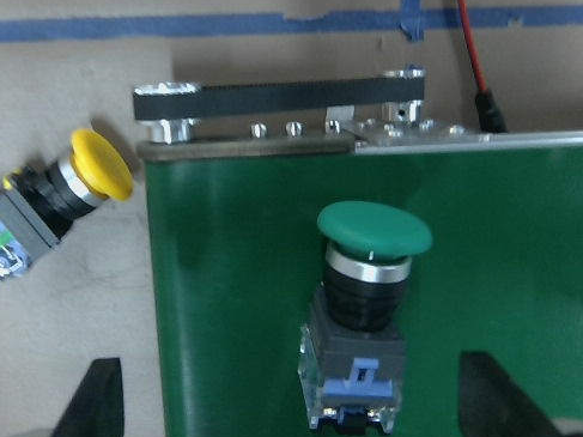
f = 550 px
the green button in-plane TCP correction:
right 0.029 m, up 0.033 m
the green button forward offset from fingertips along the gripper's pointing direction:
0.038 m
